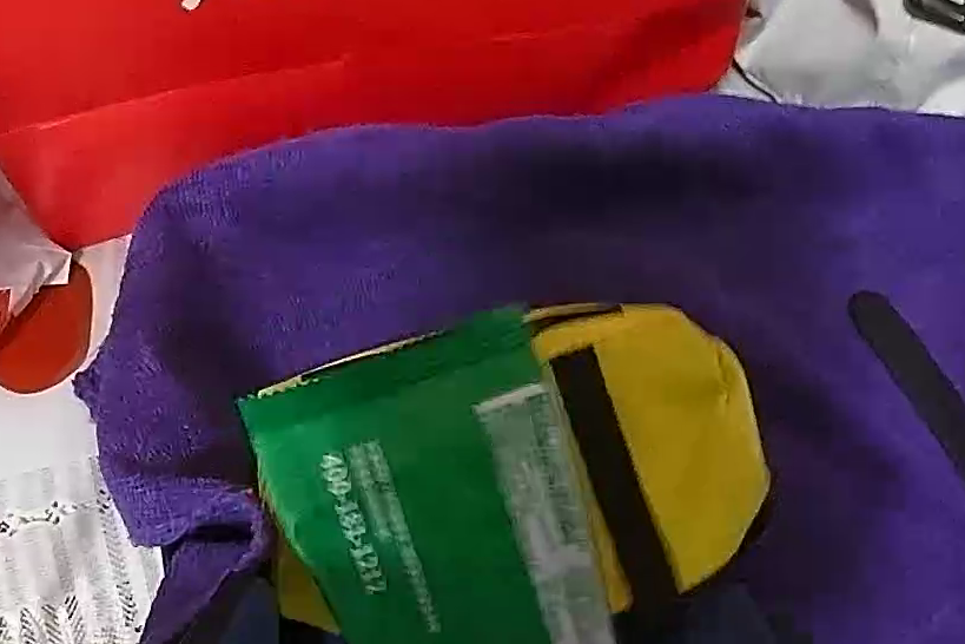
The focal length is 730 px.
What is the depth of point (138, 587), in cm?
16.0
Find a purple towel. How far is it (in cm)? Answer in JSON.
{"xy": [285, 260], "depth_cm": 17.7}
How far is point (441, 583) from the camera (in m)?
0.128
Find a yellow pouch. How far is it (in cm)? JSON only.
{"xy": [659, 408], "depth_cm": 15.8}
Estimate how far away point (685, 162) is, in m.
0.197
